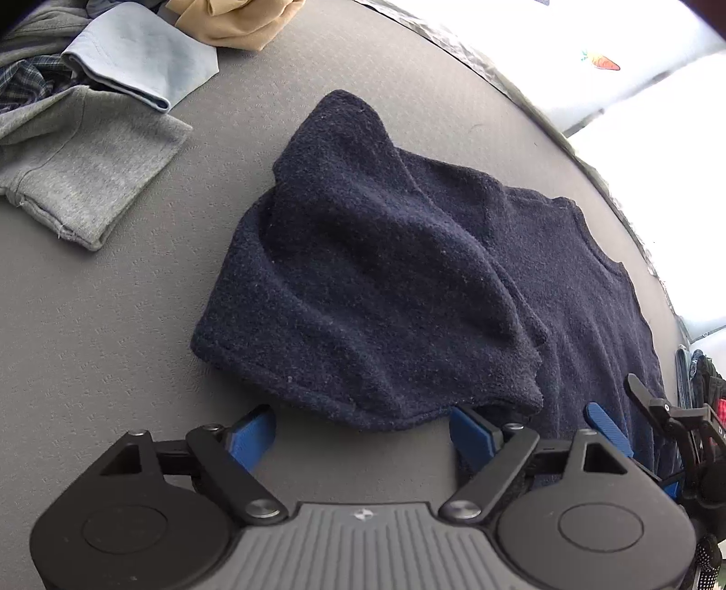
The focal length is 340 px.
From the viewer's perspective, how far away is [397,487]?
180 mm

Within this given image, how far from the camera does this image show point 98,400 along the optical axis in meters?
0.120

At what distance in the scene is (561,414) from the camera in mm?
258

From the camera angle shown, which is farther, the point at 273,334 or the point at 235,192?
the point at 235,192

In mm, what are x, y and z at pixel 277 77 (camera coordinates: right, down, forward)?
(-66, -201, 208)

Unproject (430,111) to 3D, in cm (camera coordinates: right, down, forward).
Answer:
(6.9, -21.9, 28.3)

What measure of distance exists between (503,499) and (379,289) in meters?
0.132

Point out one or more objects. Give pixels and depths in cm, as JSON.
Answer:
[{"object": "table", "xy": [90, 339], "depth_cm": 12.4}]

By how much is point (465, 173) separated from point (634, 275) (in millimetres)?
507

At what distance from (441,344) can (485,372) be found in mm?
33

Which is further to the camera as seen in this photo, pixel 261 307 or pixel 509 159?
pixel 509 159

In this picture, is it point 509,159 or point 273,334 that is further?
point 509,159

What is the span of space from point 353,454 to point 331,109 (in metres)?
0.187

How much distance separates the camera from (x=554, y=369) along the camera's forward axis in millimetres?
241

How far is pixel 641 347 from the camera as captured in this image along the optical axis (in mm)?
411

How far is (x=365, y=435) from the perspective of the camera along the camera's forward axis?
17.9 centimetres

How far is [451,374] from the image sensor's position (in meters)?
0.187

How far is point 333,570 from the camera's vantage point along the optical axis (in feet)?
0.148
